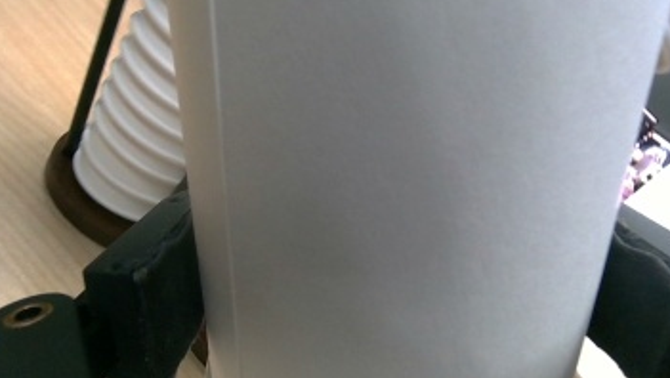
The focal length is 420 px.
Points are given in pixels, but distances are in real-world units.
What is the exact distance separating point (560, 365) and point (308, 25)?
0.214 ft

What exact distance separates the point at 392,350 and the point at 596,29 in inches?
1.96

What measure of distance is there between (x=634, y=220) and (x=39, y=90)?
32.3cm

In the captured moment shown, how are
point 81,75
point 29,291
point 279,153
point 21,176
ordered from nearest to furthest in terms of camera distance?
1. point 279,153
2. point 29,291
3. point 21,176
4. point 81,75

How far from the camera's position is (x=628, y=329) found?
0.225 ft

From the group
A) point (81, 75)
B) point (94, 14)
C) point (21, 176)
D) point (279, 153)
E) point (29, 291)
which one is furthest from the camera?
point (94, 14)

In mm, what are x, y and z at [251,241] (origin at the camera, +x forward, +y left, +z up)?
(58, 11, -7)

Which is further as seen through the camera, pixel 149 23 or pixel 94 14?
pixel 94 14

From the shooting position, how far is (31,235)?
0.197 m

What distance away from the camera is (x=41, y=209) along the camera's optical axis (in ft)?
0.690

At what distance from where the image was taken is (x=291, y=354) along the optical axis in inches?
2.50

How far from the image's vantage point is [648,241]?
0.220 ft

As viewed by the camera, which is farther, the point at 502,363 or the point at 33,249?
the point at 33,249

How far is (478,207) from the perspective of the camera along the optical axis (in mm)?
53

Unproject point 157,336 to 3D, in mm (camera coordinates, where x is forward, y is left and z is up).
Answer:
(66, 28, -23)

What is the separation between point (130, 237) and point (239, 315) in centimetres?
2.4

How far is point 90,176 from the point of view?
0.213 meters

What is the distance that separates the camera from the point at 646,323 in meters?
0.065

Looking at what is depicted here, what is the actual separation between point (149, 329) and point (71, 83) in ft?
0.976

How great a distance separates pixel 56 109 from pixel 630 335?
31.2 cm

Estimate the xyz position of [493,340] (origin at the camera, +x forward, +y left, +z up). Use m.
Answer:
(0.061, -0.024, -0.023)

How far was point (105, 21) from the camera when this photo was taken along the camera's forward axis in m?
0.194

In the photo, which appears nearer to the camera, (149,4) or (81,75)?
(149,4)
